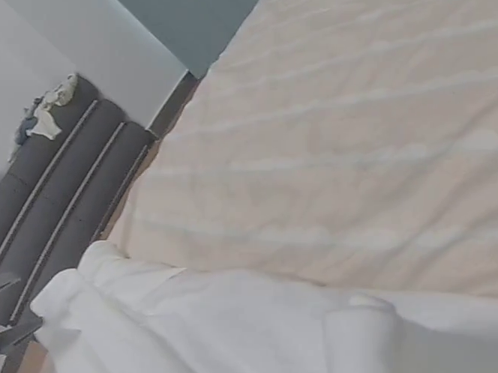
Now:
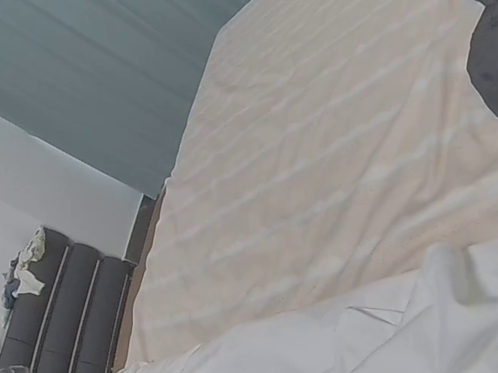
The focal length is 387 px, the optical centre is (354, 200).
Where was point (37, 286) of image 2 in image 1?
[53, 131]
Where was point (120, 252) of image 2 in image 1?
[146, 121]
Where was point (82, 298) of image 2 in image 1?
[93, 156]
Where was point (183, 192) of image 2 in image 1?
[224, 80]
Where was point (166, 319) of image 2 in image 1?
[159, 216]
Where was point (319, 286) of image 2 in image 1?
[355, 260]
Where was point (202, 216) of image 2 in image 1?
[236, 114]
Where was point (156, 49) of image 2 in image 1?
out of view
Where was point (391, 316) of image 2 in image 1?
[448, 351]
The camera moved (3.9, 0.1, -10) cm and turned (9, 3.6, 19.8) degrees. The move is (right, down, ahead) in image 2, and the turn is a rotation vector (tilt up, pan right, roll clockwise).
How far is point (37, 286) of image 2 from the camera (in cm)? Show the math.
In image 1: (53, 131)
Lens distortion: too large to triangulate
Estimated depth ≈ 152.2 cm
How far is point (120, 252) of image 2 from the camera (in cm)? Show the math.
In image 1: (146, 121)
Lens distortion: too large to triangulate
Estimated depth ≈ 198.5 cm
